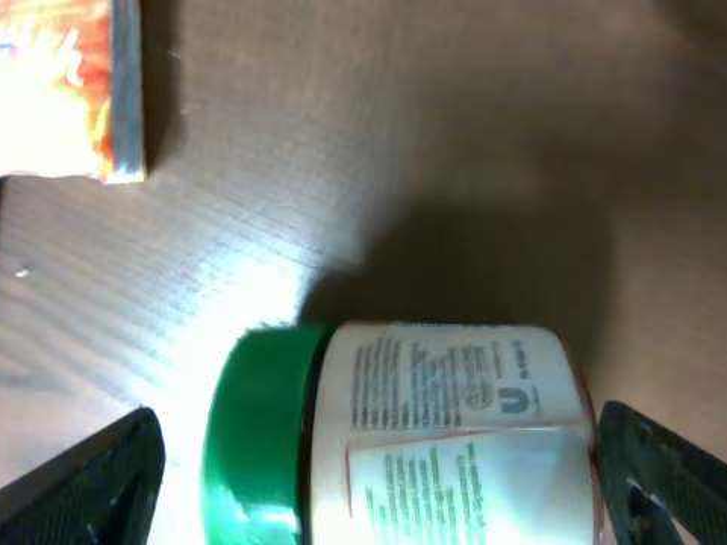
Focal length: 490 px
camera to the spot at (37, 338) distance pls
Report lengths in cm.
~18.2 centimeters.

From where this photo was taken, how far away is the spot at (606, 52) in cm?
~13.9 centimeters.

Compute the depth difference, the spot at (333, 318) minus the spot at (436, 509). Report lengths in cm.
~7.4 centimeters.

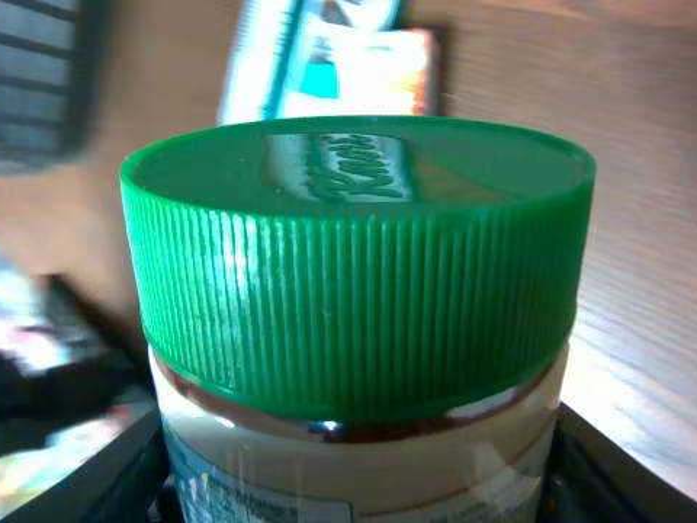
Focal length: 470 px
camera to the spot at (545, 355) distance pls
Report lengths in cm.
~6.5 centimeters.

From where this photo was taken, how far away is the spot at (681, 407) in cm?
~22.2 centimeters.

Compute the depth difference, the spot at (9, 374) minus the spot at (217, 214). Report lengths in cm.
~36.2 centimeters.

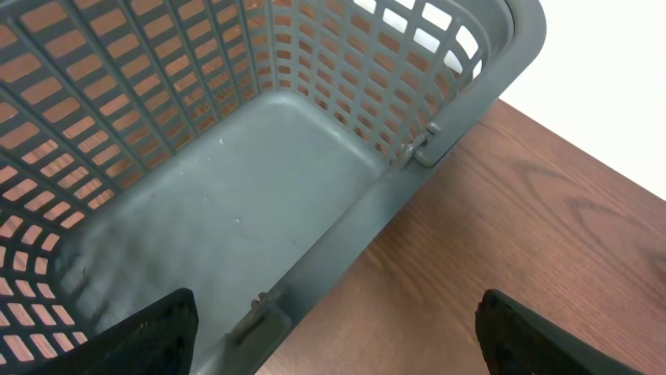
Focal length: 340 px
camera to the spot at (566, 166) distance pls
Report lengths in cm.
~50.6 centimeters.

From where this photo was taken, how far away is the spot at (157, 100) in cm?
~34.7 centimeters.

